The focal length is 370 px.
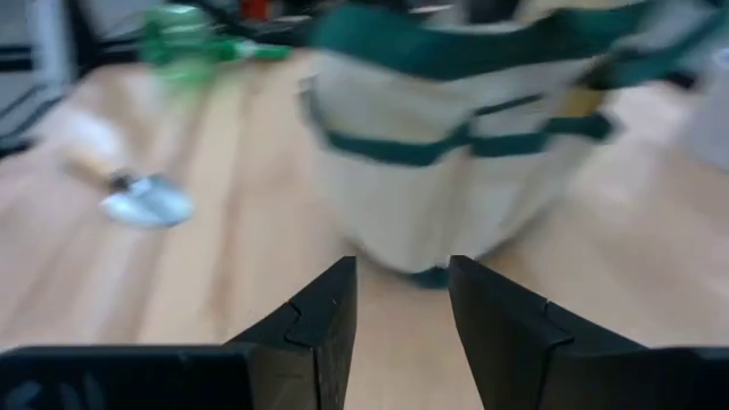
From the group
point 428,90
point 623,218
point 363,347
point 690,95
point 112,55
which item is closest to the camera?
point 428,90

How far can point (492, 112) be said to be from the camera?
0.150m

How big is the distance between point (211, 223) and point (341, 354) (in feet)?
0.739

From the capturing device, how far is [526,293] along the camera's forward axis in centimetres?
7.9

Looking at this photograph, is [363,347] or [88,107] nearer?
[363,347]

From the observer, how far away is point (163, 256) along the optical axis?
0.820ft

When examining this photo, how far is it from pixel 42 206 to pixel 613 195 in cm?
45.3

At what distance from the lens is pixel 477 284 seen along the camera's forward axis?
8.5 cm

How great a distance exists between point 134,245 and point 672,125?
493 millimetres

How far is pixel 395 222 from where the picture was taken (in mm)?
185

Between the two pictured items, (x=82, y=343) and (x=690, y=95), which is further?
(x=690, y=95)

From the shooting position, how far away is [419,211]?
0.177 m

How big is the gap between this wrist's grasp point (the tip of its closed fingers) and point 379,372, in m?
0.101

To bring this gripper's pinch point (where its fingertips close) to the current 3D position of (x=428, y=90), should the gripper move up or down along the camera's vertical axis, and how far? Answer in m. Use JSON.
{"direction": "up", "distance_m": 0.064}

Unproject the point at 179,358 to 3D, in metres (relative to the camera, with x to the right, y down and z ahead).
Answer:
(-0.018, 0.014, 0.035)

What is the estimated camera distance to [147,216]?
10.96 inches

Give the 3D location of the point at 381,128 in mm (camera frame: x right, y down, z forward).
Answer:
(6, -34, 155)

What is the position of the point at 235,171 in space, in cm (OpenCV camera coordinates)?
(-11.6, -3.3, 32.5)

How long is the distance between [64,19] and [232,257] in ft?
1.560

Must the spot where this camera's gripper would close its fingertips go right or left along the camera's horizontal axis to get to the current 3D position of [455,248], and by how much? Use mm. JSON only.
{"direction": "right", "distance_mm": 38}

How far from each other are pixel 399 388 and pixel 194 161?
27.0 centimetres

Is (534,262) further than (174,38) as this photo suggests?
No

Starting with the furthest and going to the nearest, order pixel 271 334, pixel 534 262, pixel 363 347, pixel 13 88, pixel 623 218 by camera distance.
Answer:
pixel 13 88 → pixel 623 218 → pixel 534 262 → pixel 363 347 → pixel 271 334

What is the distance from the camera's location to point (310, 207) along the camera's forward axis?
0.936ft

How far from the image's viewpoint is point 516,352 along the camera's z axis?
0.223ft

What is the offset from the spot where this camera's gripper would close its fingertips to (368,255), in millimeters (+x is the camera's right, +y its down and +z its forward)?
(-9, 13, 139)

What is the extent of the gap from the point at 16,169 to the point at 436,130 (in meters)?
0.394
